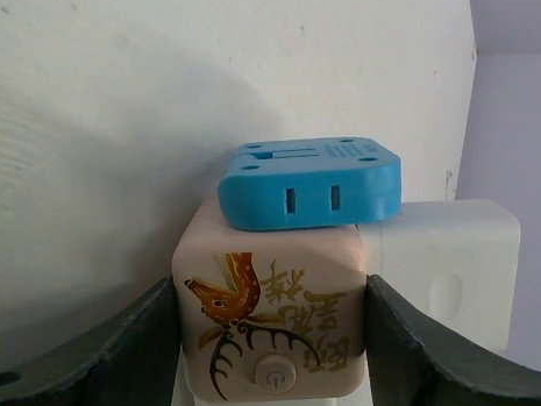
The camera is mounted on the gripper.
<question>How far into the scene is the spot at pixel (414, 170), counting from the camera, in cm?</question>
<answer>47.4 cm</answer>
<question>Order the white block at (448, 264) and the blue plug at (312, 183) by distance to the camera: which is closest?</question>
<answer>the blue plug</answer>
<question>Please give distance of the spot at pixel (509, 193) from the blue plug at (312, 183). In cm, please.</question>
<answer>74.5 cm</answer>
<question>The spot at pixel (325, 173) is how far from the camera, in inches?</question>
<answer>4.9 in</answer>
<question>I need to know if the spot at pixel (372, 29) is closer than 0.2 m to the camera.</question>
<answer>no</answer>
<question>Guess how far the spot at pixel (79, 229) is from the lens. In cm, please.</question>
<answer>13.5 cm</answer>
